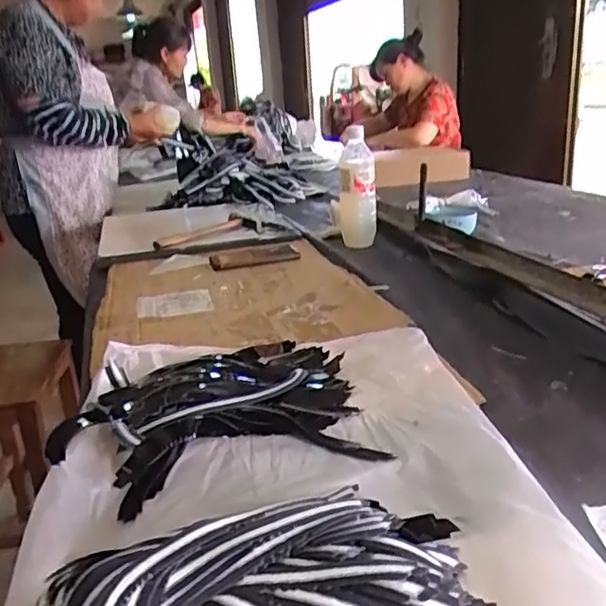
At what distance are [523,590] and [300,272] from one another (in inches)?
29.23

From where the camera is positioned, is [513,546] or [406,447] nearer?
[513,546]

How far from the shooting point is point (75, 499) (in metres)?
0.48

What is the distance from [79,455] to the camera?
1.724ft

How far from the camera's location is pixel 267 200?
5.751 feet

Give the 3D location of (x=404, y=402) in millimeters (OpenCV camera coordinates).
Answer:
(101, 99, 613)

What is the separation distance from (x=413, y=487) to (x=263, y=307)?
48.7cm

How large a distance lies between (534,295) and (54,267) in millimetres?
1562

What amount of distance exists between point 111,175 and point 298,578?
1.70 m

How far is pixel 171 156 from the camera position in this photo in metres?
2.70

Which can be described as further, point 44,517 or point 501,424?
point 501,424

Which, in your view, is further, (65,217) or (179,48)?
(179,48)

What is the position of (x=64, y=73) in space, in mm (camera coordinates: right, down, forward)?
(-624, -602, 1610)

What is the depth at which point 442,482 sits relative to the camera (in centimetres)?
49.0

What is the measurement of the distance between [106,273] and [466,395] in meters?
0.81

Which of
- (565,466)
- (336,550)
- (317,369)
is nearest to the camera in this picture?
(336,550)

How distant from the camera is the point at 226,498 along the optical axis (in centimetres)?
49.4

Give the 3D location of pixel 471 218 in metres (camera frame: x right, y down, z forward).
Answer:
(0.345, -0.173, 1.256)

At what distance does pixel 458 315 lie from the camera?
0.87 metres

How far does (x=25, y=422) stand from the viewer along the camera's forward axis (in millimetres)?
1335

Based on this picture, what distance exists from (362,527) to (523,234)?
1.07m

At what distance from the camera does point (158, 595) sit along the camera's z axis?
1.138 feet

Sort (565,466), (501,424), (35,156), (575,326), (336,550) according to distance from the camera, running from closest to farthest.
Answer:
(336,550)
(565,466)
(501,424)
(575,326)
(35,156)
